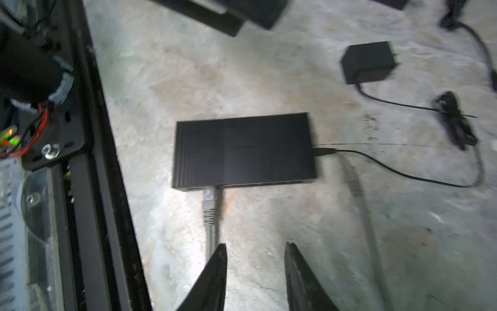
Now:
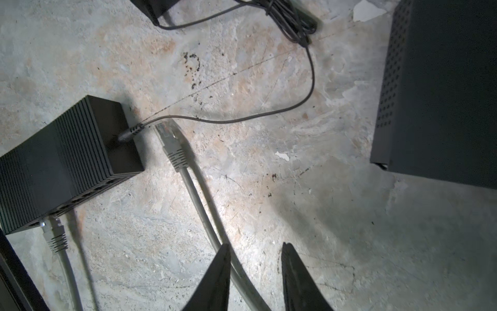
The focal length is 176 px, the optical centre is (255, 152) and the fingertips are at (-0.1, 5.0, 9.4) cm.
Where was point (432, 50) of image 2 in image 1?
out of view
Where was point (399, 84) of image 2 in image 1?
out of view
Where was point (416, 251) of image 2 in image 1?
out of view
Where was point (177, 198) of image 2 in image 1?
[338, 217]
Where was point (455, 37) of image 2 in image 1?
out of view
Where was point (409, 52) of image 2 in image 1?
out of view
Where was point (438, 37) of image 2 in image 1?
out of view
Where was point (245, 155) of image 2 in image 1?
[405, 204]
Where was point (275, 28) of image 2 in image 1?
[439, 130]
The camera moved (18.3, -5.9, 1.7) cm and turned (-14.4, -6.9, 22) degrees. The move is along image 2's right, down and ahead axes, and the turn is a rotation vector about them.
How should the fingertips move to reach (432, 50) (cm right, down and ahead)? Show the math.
In image 1: out of view, so can't triangulate
Depth: about 9.5 cm
Right of the camera: about 9.6 cm
Down from the camera: about -5.2 cm
From the fingertips = (right, down, depth) - fingertips = (9.6, -5.2, 9.5) - (-0.1, 5.0, 9.4) = (9.7, -10.2, 0.1) cm
Between the fingers? no
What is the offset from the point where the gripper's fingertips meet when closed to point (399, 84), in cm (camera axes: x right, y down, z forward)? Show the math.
In image 1: out of view, so can't triangulate
Depth: about 9.9 cm
Right of the camera: about 8.1 cm
Down from the camera: about -3.6 cm
From the fingertips = (right, down, depth) - fingertips = (8.1, -3.6, 9.9) - (-0.1, 5.0, 9.4) = (8.2, -8.6, 0.5) cm
Between the fingers? no
